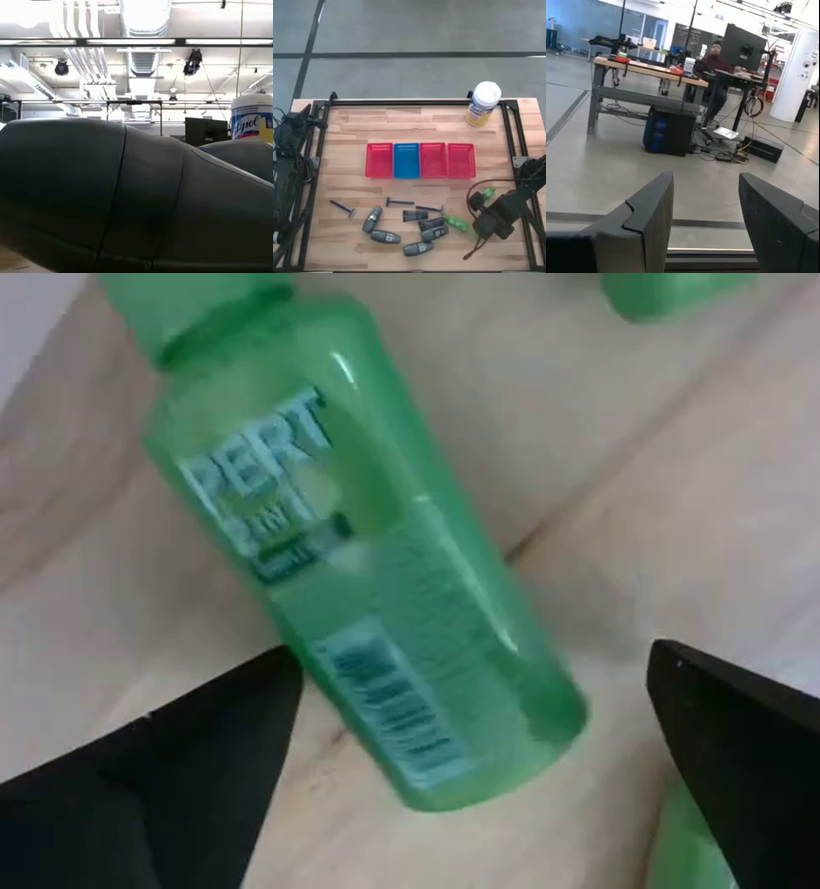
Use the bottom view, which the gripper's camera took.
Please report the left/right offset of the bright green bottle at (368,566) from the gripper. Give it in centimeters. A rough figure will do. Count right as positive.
-2
